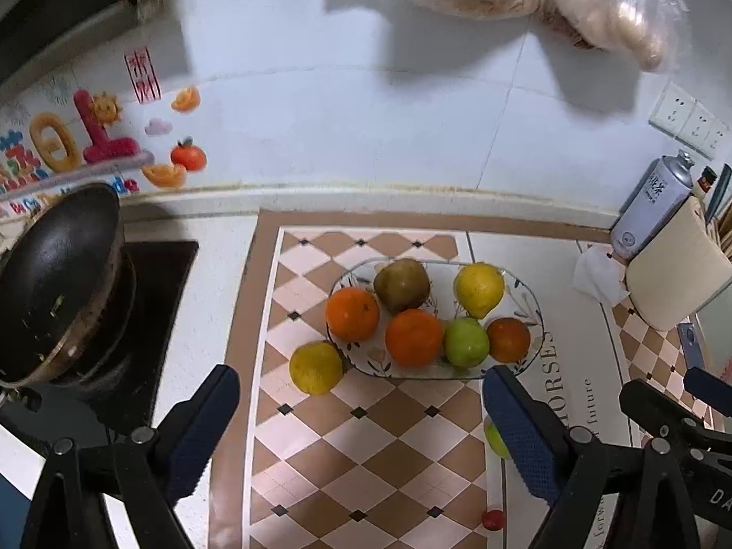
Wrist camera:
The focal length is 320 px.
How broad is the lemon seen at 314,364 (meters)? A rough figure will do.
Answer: 0.06 meters.
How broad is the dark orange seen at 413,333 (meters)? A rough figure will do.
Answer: 0.06 meters.
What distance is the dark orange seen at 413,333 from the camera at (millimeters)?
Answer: 333 millimeters.
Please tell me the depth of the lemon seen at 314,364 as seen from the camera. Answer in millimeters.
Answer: 317 millimeters.
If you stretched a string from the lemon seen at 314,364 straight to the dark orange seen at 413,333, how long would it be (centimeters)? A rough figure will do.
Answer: 11 centimeters.
